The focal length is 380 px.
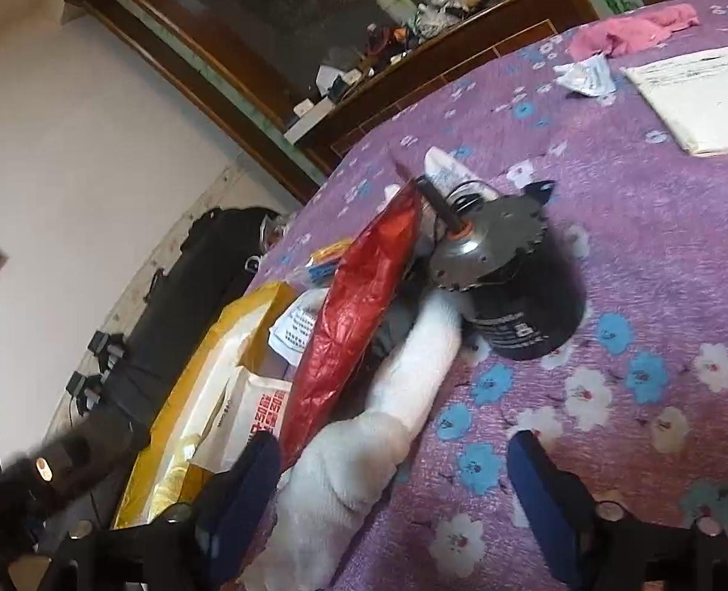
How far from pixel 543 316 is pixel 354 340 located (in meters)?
0.082

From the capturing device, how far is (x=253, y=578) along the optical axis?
0.135m

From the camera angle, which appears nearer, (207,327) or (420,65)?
(420,65)

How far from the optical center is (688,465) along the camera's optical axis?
7.7cm

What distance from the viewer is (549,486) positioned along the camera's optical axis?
0.244ft

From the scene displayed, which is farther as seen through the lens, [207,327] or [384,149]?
[207,327]

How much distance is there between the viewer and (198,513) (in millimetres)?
70

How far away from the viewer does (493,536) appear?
0.366 feet

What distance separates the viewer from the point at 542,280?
0.439 ft

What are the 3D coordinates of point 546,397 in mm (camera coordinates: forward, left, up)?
(138, -75, -41)

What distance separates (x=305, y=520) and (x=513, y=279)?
134 millimetres

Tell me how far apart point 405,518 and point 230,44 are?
5.977 ft

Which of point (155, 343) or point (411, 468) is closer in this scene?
point (411, 468)

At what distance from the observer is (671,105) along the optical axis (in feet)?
0.583

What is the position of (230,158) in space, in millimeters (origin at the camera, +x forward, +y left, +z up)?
(1828, 721, 747)

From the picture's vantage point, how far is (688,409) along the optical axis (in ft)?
0.290

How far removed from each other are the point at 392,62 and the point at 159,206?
1176 mm

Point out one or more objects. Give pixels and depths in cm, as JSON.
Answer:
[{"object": "toothed disc", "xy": [511, 285], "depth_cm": 13.3}, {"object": "red foil bag", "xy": [360, 316], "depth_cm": 16.2}, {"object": "white fluffy cloth", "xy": [372, 455], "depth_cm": 14.9}]
